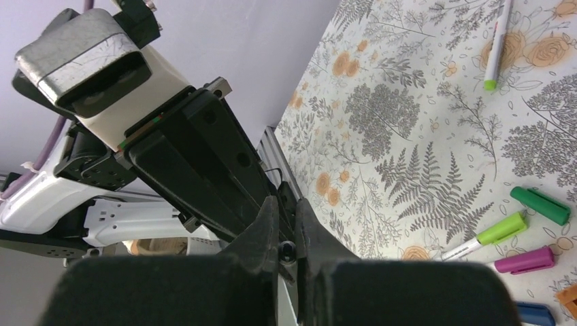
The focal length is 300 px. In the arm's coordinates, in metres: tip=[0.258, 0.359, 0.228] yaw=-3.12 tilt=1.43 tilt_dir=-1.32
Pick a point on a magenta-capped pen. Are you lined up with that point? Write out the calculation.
Magenta-capped pen: at (537, 259)
Spot straight below the gripper: (508, 240)
Offset right in the picture ≈ 0.019 m
Offset up in the picture ≈ -0.018 m
Picture right, in the arm's axes = (cos(yaw), sin(yaw)) = (cos(-3.12), sin(-3.12)) = (-1.000, -0.022)
Picture up, in the arm's axes = (-sin(yaw), cos(yaw)) = (0.022, -1.000)
Move = offset right · picture right + offset up · picture up = 0.019 · (-1.000, -0.022) + (-0.018) · (0.022, -1.000) = (-0.019, 0.018) m
Target = tip + move = (0.258, 0.359) + (-0.019, 0.018) = (0.239, 0.377) m
Distance to move = √((-0.019)² + 0.018²) = 0.026 m
Lined up (within 0.02 m)? 0.026 ≥ 0.02, so no
